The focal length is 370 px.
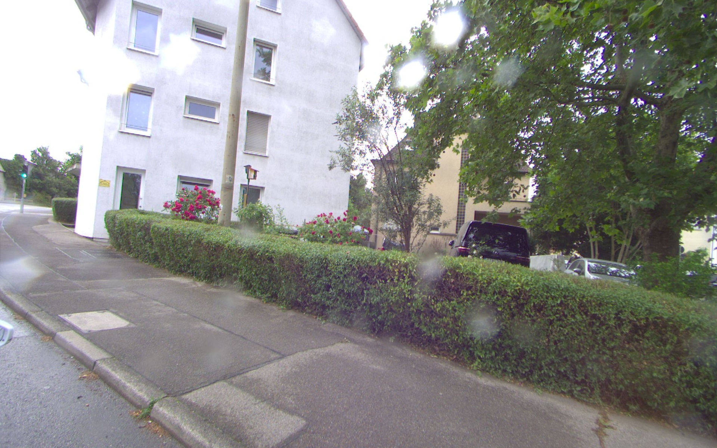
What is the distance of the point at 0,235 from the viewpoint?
36.5 ft

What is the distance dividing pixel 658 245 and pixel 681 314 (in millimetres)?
5913

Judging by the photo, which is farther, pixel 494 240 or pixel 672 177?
pixel 494 240

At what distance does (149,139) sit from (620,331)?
550 inches

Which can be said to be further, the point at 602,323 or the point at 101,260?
the point at 101,260

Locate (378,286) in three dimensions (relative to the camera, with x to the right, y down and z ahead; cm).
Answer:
(23, 64, 461)

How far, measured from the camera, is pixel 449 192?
26.4 meters

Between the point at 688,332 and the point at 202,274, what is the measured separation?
7202 mm

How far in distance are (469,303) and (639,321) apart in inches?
57.2

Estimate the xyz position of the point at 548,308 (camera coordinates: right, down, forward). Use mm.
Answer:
(1769, 679, 3469)

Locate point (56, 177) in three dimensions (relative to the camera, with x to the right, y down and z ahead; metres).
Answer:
(-54.71, -9.75, 66.42)

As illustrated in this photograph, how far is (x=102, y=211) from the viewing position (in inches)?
478

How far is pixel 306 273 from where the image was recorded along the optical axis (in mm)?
5299

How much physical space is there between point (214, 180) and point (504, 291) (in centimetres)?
1213

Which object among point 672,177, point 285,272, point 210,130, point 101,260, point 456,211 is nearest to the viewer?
point 285,272

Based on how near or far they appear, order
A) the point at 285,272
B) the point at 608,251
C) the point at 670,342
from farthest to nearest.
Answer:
the point at 608,251
the point at 285,272
the point at 670,342

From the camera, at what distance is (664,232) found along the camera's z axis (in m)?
7.55

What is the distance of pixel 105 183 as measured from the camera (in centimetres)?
1215

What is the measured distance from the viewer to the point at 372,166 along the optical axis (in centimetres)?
688

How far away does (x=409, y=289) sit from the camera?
4.32 metres

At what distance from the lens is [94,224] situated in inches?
475

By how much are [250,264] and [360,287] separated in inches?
89.8

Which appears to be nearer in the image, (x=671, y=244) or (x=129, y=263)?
(x=671, y=244)
